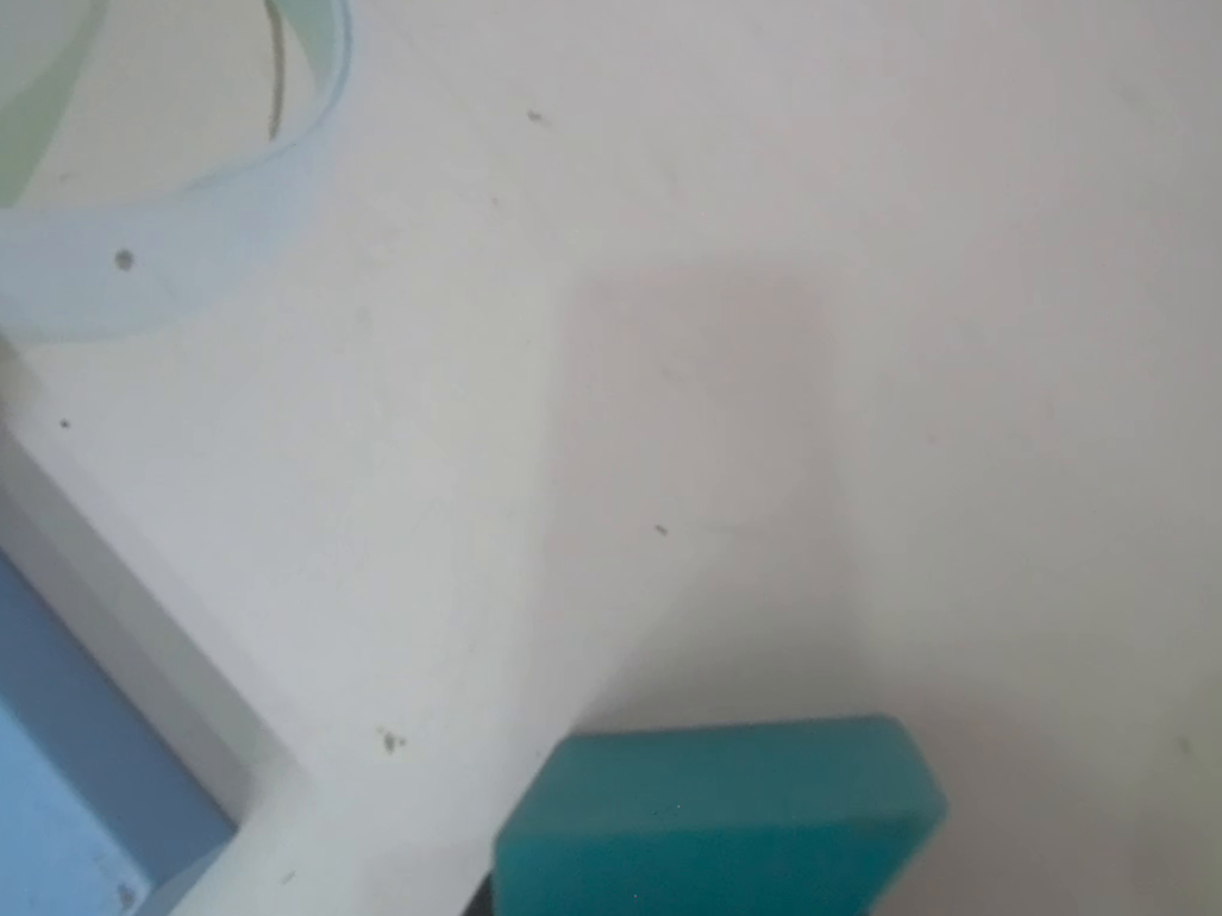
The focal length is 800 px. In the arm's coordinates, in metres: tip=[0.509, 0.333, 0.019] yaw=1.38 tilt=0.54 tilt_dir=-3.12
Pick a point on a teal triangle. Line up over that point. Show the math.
Teal triangle: at (697, 859)
Where the gripper would land: (662, 899)
Error right in the picture: about 0.006 m
Error up in the picture: about 0.014 m
Picture right, in the arm's axes = (cos(yaw), sin(yaw)) = (cos(1.38), sin(1.38)) = (0.190, 0.982)
Picture up, in the arm's axes = (-sin(yaw), cos(yaw)) = (-0.982, 0.190)
Move = error right * picture right + error up * picture up = 0.006 * (0.190, 0.982) + 0.014 * (-0.982, 0.190) = (-0.013, 0.009) m
New position = tip + move = (0.509, 0.333) + (-0.013, 0.009) = (0.496, 0.342) m
Length of the move = sqrt((-0.013)^2 + 0.009^2) = 0.016 m
Already lined up (within 0.02 m)? 0.016 < 0.02, so yes
